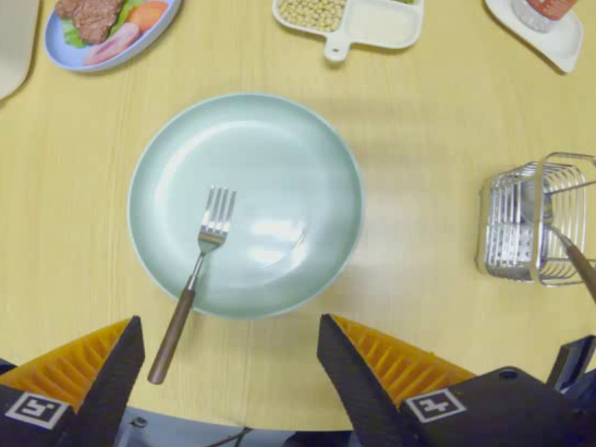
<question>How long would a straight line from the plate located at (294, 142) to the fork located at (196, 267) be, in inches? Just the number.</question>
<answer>5.8</answer>
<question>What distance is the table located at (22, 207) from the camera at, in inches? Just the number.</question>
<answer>12.2</answer>
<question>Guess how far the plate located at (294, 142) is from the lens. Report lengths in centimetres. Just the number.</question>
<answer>29.6</answer>
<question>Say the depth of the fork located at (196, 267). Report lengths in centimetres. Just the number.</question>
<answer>28.3</answer>
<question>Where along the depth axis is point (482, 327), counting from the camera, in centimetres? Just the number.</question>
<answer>28.1</answer>
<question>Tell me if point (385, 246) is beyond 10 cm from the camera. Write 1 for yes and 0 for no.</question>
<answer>1</answer>
